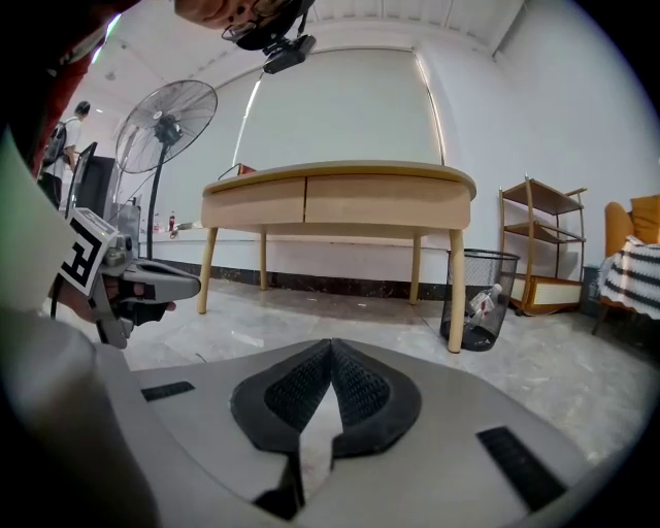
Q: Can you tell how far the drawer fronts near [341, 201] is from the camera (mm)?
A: 345 millimetres
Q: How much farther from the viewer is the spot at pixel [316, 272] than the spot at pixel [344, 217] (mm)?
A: 525 millimetres
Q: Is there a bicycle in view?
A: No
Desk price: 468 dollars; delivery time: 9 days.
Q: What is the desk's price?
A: 468 dollars
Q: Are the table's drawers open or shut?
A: Shut
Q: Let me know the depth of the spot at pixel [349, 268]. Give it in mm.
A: 840 millimetres
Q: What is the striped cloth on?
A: The striped cloth is on the orange-brown chair at the right.
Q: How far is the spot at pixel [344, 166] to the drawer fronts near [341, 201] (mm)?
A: 78 millimetres
